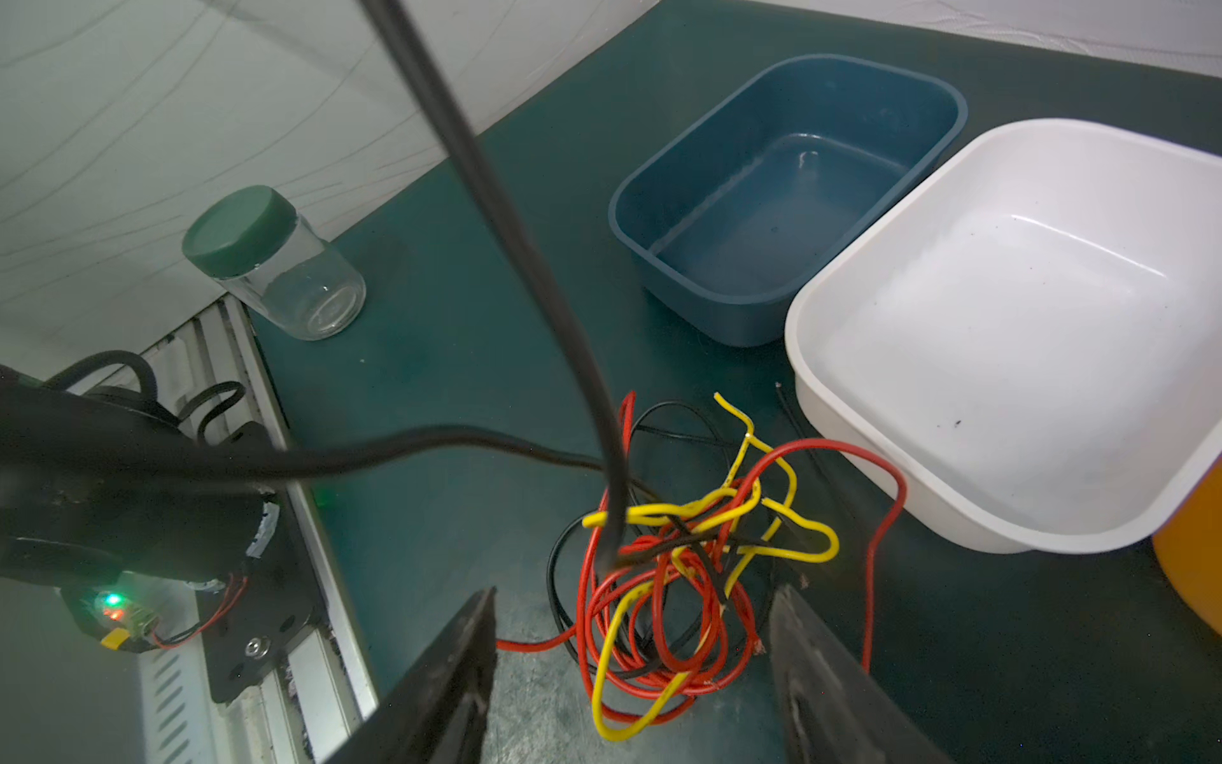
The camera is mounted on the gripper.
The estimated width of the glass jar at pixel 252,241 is 8.3 cm.
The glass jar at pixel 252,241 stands 11.4 cm high.
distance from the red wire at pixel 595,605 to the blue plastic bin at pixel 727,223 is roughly 29.7 cm
